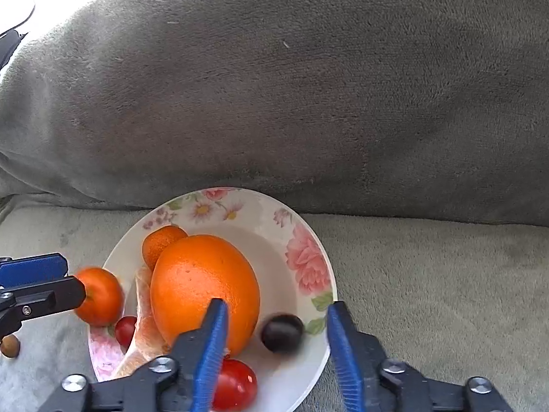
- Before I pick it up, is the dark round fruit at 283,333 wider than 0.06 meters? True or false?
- false
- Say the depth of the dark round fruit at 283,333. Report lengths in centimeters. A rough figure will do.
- 16 centimeters
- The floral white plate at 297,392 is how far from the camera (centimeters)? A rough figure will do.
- 14 centimeters
